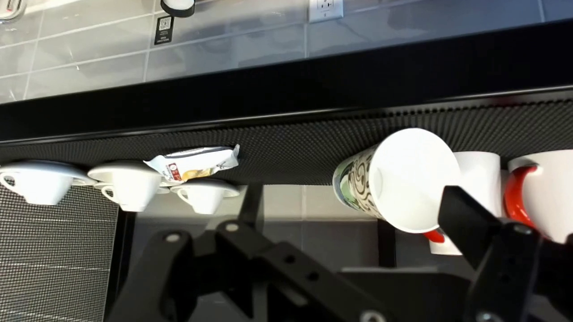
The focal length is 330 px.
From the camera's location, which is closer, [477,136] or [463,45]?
[463,45]

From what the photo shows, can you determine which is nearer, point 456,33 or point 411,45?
point 411,45

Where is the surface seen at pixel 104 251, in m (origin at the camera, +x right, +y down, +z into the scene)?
(-0.365, 0.176, 0.652)

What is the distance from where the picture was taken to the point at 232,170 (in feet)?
1.548

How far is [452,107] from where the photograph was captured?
0.238 meters

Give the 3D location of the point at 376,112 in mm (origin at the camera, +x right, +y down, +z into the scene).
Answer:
(67, -38, 250)

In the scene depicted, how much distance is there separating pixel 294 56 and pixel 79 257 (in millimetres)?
575

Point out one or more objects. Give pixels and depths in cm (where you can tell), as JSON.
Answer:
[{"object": "snack packet", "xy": [197, 163], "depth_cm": 35.2}, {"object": "black mesh shelf", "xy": [287, 143]}, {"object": "tilted patterned paper cup", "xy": [353, 183], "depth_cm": 30.7}, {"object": "mug", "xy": [560, 192], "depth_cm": 33.1}]

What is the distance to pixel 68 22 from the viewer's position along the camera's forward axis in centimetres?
93.9

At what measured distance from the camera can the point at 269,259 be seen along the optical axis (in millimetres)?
91

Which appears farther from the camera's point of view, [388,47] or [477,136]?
[477,136]

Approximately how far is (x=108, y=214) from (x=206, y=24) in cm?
47.1

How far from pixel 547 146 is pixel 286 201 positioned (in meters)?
0.386

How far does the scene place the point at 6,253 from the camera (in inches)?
22.49

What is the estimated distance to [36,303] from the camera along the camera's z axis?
0.588 m

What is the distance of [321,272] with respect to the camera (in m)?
0.087

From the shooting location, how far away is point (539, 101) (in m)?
0.224

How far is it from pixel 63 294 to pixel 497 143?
0.736 meters
